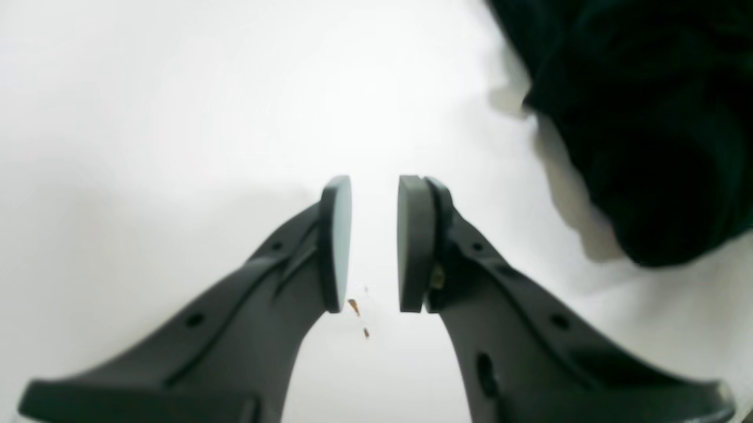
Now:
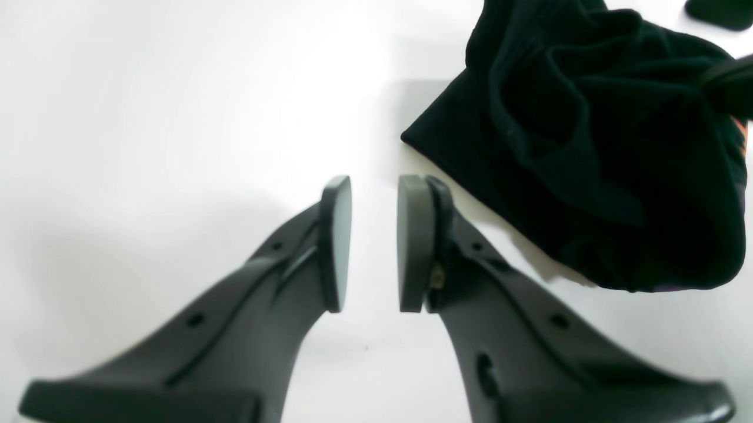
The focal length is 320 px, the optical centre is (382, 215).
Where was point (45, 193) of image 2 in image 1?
[97, 29]
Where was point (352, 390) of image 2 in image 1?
[377, 213]
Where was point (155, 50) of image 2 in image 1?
out of view
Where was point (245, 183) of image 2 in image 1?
[282, 22]
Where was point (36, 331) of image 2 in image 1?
[96, 148]
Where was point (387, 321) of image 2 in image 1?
[415, 156]
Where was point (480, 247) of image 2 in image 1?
on the gripper
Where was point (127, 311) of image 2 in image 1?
[175, 134]
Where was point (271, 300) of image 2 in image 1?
on the gripper
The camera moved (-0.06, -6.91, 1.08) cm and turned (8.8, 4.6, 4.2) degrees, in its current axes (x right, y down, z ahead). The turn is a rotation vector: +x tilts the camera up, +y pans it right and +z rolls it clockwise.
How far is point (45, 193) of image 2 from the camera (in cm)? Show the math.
Same point in image 1: (97, 29)
Lens distortion: too large to triangulate
Estimated depth ≈ 21.6 cm
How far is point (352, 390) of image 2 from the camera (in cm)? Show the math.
Same point in image 1: (377, 213)
Lens distortion: small
Without the rotation = (377, 213) rotated by (-8.8, -4.6, -4.2) degrees = (353, 264)
Disparity in y = 264 - 390 = -126 px
Pixels from centre = 264 - 215 = 49 px
Depth = (focal length · move down - pixels from centre · move ahead) / disparity = (320 · (-6.91) - 49 · 1.08) / (-126) = (-2211.2 - 52.92) / (-126) = -2264.12 / (-126) = 18.0 cm
